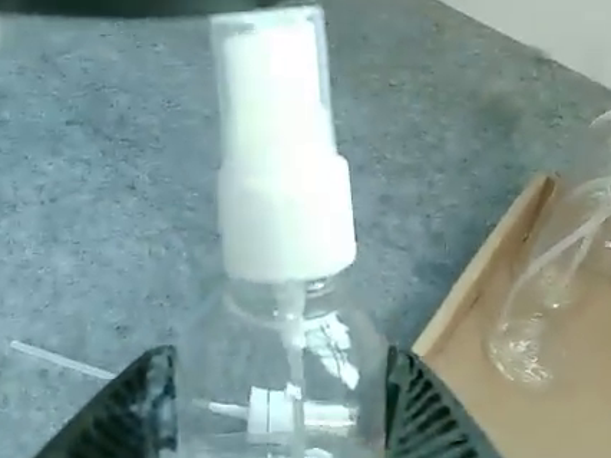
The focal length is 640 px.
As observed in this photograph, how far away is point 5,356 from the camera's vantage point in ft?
0.849

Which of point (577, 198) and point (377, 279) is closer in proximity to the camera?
point (577, 198)

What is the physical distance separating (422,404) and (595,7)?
39.9 cm

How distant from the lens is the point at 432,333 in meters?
0.234

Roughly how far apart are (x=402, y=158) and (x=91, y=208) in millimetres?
171

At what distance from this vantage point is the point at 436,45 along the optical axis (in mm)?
455

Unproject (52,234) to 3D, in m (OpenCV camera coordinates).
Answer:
(-0.119, 0.003, 0.305)

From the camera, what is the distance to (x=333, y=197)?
115 mm

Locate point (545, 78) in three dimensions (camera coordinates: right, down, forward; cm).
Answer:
(16.2, -10.1, 44.0)

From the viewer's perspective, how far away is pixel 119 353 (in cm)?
26.4

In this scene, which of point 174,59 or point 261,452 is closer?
point 261,452

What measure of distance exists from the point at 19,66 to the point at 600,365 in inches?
14.04

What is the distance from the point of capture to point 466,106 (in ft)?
1.338

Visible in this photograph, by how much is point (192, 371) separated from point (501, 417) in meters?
0.175

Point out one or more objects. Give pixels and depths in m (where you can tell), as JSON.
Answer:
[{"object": "clear bottle", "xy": [257, 329]}, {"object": "thin white tube", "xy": [56, 359], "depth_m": 0.256}]

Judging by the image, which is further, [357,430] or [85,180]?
[85,180]

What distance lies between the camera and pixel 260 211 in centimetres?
11.4

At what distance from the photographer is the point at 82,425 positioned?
9.5 cm
